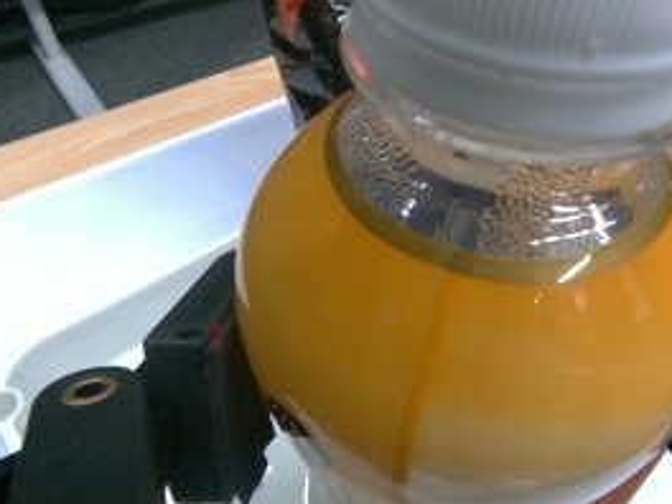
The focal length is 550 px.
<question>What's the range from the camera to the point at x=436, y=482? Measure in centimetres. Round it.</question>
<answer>Roughly 6 centimetres.</answer>
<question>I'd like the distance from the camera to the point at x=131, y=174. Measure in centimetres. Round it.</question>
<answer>The camera is 35 centimetres from the point at x=131, y=174.</answer>
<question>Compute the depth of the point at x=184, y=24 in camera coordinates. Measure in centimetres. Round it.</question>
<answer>175 centimetres or so.</answer>
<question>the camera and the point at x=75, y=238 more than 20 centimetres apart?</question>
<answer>Yes.</answer>
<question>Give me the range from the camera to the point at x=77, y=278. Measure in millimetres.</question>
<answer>Around 305 millimetres.</answer>
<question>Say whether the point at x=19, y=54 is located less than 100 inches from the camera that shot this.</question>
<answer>Yes.</answer>
